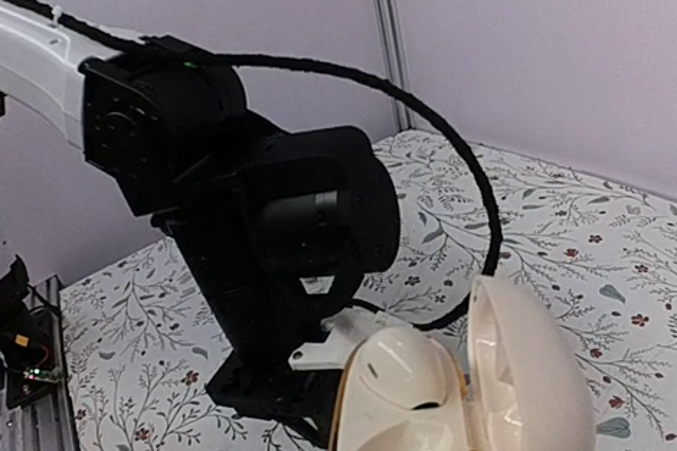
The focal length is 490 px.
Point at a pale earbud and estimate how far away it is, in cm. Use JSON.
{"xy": [399, 360], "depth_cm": 8.3}
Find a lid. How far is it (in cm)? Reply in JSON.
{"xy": [530, 394], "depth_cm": 6.5}
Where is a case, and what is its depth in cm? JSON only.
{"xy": [415, 435], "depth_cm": 7.5}
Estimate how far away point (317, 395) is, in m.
0.28
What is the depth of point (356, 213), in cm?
21.3
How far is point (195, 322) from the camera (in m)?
0.52
